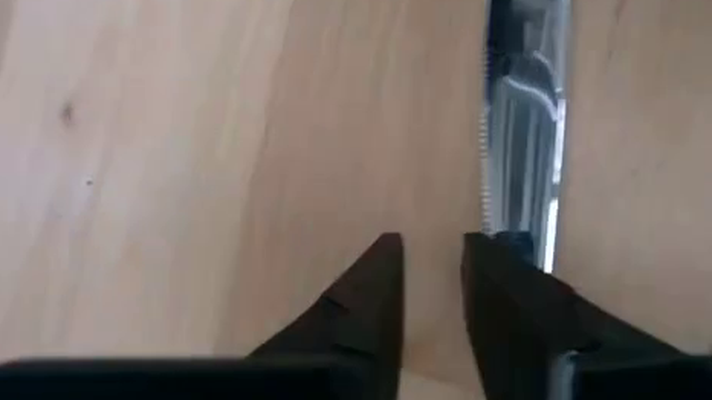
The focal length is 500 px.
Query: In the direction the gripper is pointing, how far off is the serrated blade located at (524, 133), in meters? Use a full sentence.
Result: Depth-wise, along the approach, the serrated blade located at (524, 133) lies in front of the fingers by 0.02 m.
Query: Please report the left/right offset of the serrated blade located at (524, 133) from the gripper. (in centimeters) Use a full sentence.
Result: The left/right gap between the gripper fingers and the serrated blade located at (524, 133) measures 2 cm right.
